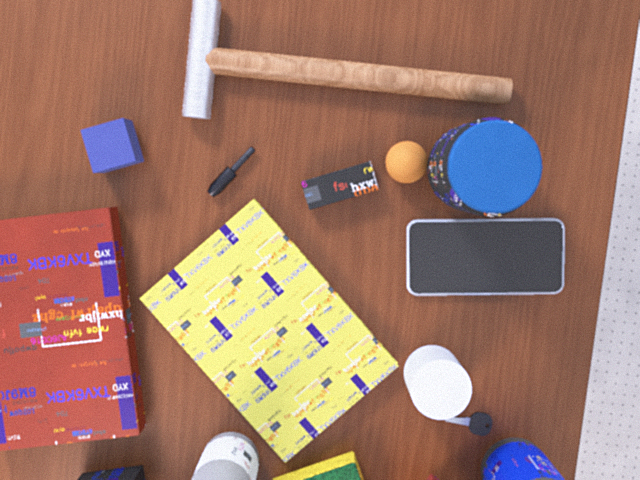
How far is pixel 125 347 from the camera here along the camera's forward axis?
0.858 meters

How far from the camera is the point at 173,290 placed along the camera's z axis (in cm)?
87.3

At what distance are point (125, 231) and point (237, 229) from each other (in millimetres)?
112

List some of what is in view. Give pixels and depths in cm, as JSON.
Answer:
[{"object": "plug", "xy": [228, 174], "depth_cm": 86.8}, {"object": "book", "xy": [269, 331], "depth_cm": 87.6}]

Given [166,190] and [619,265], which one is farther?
[619,265]

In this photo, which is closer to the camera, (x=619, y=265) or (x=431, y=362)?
(x=431, y=362)

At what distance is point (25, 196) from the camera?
883 millimetres

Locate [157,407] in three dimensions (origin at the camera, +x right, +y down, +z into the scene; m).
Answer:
(-0.161, 0.166, 0.898)

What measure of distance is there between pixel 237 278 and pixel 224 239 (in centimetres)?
4.0

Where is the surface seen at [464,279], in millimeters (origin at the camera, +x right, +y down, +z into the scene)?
(140, 38, 880)

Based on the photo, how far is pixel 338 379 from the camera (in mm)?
879

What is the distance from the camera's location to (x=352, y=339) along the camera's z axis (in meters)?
0.876

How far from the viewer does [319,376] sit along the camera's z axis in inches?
34.61

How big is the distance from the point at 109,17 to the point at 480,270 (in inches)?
17.07

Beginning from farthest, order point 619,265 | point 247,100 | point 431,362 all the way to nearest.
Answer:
point 619,265 > point 247,100 > point 431,362

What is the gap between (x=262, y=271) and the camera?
0.872 m

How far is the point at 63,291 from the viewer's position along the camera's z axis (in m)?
0.855

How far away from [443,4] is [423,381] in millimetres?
359
